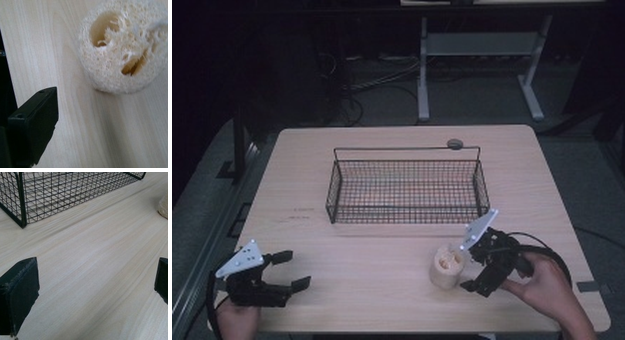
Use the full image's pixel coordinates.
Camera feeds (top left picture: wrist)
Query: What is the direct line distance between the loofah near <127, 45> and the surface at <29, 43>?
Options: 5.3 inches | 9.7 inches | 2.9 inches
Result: 5.3 inches
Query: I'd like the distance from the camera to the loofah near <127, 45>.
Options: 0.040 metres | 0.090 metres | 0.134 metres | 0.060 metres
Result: 0.090 metres
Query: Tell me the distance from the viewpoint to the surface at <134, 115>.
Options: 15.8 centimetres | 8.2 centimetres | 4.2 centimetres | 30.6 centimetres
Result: 15.8 centimetres
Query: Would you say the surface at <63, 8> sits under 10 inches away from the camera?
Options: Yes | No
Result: Yes
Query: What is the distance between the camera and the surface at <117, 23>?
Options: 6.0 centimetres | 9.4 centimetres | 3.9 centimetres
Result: 9.4 centimetres
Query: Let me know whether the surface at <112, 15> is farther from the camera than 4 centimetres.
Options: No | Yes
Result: Yes
